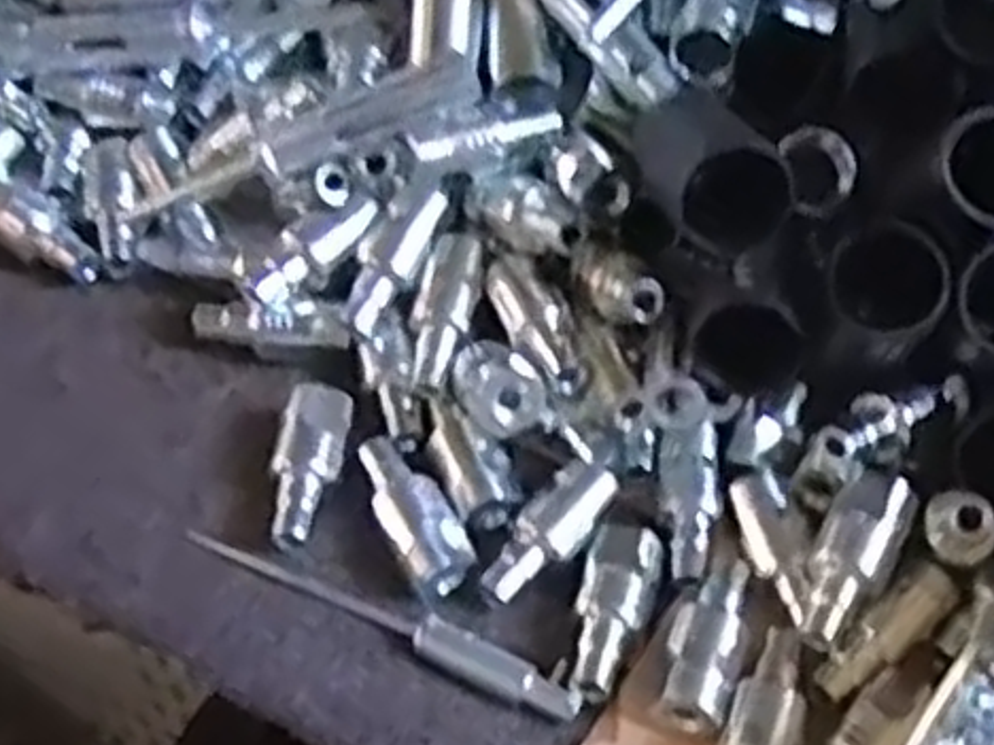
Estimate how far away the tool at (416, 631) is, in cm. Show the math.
Opposite edges: (202, 534), (567, 723)
Real size across the view ~ 12.0 cm
Size in pixels = sqrt((567 - 202)**2 + (723 - 534)**2) = 411 px
Focal length ~ 1350 px
Distance = focal length * real size / size in pixels = 1350 * 12.0 / 411 = 39.4 cm
